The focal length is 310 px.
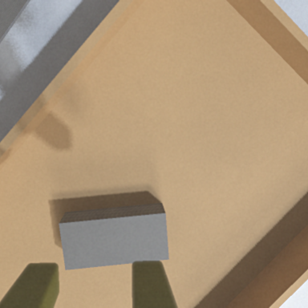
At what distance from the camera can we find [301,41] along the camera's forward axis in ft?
0.459

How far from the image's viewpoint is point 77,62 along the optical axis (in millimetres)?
133

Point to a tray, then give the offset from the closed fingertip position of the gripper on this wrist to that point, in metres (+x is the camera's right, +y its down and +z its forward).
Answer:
(175, 139), offset (0.029, -0.046, 0.071)

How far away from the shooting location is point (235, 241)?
17.9 centimetres

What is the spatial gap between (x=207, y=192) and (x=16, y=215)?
105mm

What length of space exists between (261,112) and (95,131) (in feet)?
0.289

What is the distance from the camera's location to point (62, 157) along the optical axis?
0.163 metres

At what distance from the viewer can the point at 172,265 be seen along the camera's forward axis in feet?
0.586

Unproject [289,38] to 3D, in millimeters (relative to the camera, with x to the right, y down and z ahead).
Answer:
(61, -53, 143)

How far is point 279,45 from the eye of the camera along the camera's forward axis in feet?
0.511

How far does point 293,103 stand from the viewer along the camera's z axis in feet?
0.553

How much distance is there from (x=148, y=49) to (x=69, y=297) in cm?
14.3

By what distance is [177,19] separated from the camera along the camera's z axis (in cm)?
15.6

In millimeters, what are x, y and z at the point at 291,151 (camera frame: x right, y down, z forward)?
(75, -2, 173)

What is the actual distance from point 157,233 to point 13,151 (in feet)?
0.272

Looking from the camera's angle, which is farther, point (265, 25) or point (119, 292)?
point (119, 292)

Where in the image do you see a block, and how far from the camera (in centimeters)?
[114, 236], 15.6 centimeters
